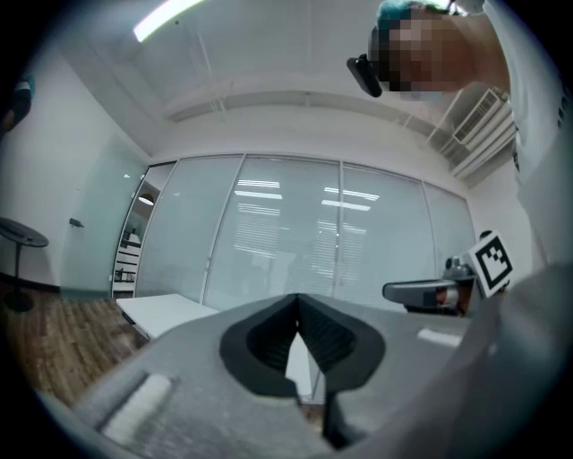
<question>Along the optical axis, what's the offset from point [312, 197] to point [317, 132] (centimeters)?</question>
<answer>Estimated 31.1 centimetres.</answer>
<question>Find the depth of point [206, 226]. Report lengths in centimeters.</question>
<answer>About 126.4 centimetres.</answer>
<question>Measure point [220, 290] to point [171, 279], straight line. Report lengths in centimeters.</question>
<answer>Approximately 62.3 centimetres.</answer>
<question>Estimate, in the real 3D scene, the distance from point [317, 132] to point [206, 226]. Report lengths in centimeters.</question>
<answer>Just about 186.7 centimetres.</answer>
<question>I want to know how far point [363, 264] is from the camera. Report lengths in centimeters.</question>
<answer>Close to 111.9 centimetres.</answer>
<question>is point [171, 279] closer than 200 centimetres to the camera</question>
<answer>yes</answer>
